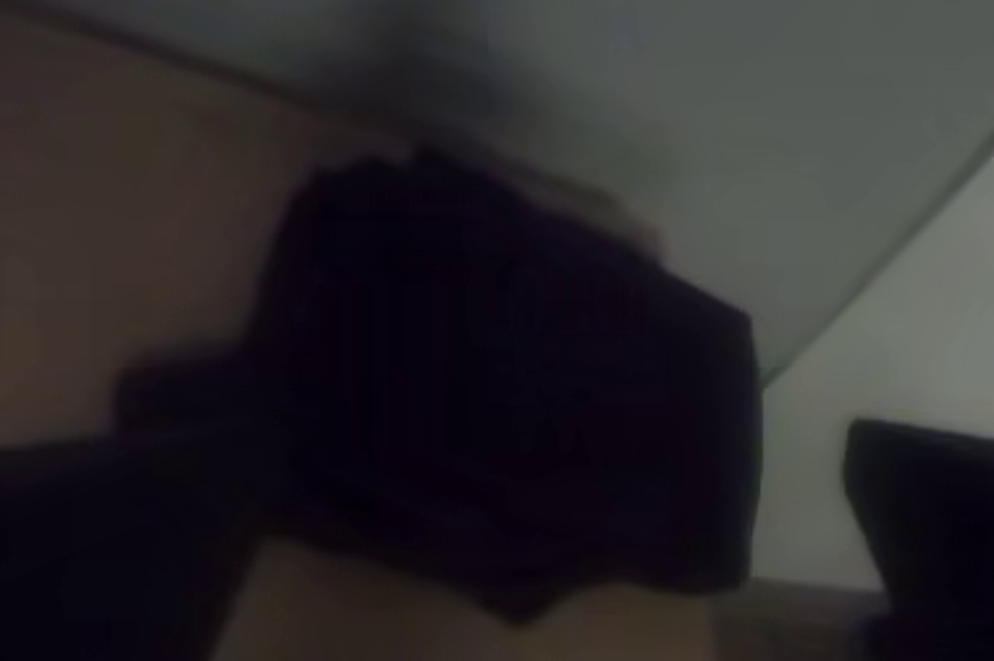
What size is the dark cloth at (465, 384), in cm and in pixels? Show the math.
Actual size ≈ 27.9 cm
Endpoints: (262, 307), (754, 494)
Apparent size = √((754 − 262)² + (494 − 307)²) = 526 px
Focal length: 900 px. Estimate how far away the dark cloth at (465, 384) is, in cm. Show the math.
Depth = focal length × actual size ÷ apparent size = 900 × 27.9 ÷ 526 = 47.7 cm
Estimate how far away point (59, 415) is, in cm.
35.5
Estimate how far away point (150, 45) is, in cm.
66.4
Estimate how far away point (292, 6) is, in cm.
64.9
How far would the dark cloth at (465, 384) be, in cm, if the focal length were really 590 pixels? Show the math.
Depth = focal length × actual size ÷ apparent size = 590 × 27.9 ÷ 526 = 31.3 cm
